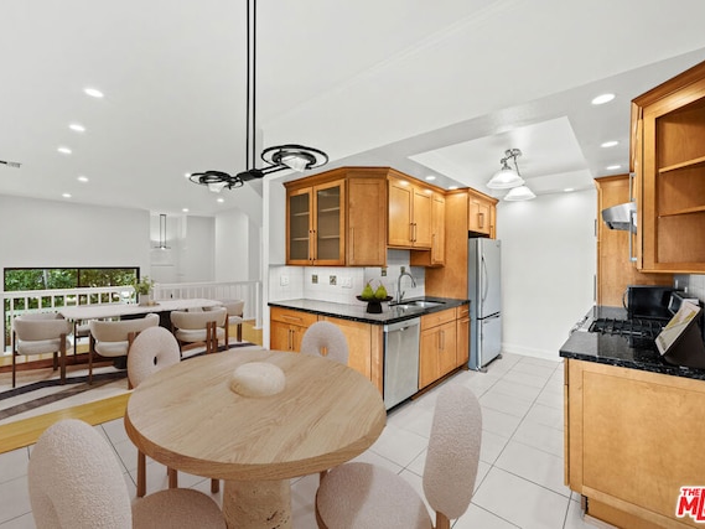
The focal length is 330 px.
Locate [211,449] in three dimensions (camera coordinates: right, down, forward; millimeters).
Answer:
(-433, 563, 1000)

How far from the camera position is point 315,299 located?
3851 millimetres

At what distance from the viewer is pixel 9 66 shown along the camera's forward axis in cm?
214

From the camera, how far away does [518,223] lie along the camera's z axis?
4.75 meters

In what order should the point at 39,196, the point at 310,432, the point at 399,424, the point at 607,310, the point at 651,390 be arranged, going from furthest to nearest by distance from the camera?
the point at 39,196, the point at 607,310, the point at 399,424, the point at 651,390, the point at 310,432

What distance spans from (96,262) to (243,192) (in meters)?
4.22

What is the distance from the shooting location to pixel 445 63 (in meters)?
2.01

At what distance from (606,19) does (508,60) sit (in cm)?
41

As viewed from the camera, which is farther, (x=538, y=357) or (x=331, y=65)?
(x=538, y=357)

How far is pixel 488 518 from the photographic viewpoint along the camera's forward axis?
178cm

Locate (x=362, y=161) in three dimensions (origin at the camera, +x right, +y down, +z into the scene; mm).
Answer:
(83, -930, 3017)

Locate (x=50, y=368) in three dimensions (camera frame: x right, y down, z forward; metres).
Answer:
(-3.60, 1.24, 3.82)

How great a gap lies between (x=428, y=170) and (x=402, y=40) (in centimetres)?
143

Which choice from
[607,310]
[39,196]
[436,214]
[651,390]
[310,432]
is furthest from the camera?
[39,196]

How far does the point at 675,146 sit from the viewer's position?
1699mm

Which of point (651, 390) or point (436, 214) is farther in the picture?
point (436, 214)

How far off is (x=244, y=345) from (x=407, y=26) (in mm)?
4528

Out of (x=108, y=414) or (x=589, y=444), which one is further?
(x=108, y=414)

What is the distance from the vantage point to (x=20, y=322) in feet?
10.6

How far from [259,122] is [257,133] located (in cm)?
14

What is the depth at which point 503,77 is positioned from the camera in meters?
1.84

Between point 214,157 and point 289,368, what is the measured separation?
10.7ft

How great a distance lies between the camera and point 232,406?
1.30m
